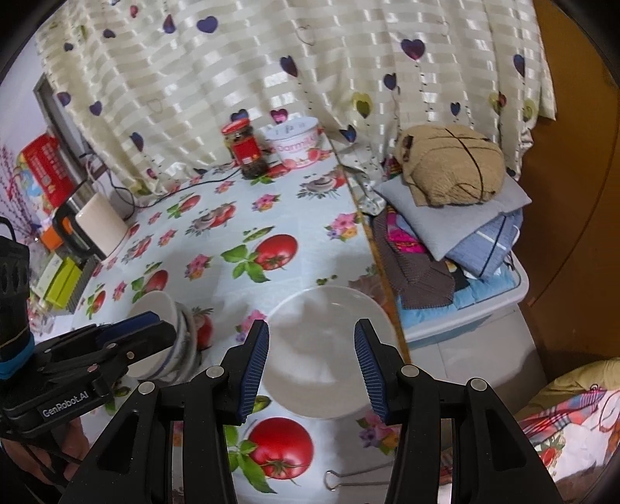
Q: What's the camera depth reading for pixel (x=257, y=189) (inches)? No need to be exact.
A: approx. 19 inches
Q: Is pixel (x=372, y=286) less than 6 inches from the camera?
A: nope
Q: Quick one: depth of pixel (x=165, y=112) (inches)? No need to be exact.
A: approx. 17 inches
